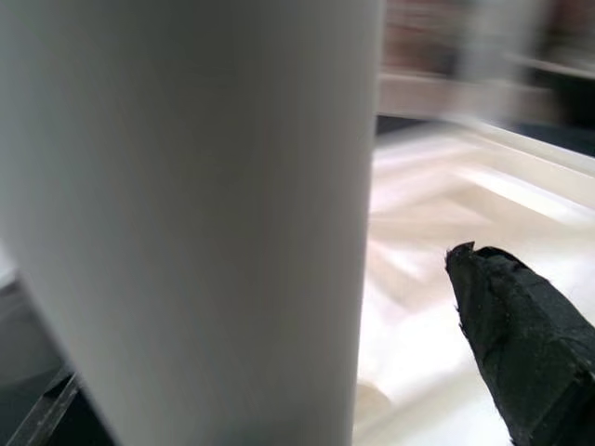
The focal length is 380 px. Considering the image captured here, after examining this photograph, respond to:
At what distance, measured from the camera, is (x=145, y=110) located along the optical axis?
0.039 metres

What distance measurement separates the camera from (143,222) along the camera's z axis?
0.046 m

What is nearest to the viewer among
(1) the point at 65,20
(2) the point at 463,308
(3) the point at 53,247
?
(1) the point at 65,20

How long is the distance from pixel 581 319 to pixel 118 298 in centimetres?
7.9

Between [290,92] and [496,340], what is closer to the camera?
[290,92]

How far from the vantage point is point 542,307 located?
68 millimetres

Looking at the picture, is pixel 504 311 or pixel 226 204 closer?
pixel 226 204

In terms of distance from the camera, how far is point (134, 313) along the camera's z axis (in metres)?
0.060

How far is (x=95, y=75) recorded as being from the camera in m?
0.038

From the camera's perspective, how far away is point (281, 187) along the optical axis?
0.045m

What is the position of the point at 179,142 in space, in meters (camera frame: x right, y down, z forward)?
(-0.013, -0.008, 0.040)

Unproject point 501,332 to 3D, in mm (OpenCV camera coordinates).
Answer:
(40, 22, 72)

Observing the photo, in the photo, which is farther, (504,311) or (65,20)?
(504,311)

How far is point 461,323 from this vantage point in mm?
87

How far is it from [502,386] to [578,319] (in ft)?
0.061

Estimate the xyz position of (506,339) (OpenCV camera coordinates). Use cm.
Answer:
(4.0, 2.3, 7.1)

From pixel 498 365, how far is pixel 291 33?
0.231ft

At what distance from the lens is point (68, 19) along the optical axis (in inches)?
1.40

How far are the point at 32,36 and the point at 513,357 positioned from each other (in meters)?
0.086

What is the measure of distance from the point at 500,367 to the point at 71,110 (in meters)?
0.082

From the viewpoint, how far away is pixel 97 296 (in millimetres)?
61

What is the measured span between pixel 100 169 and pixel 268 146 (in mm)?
20

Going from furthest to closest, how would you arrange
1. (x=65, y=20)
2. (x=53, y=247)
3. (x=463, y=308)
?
(x=463, y=308)
(x=53, y=247)
(x=65, y=20)
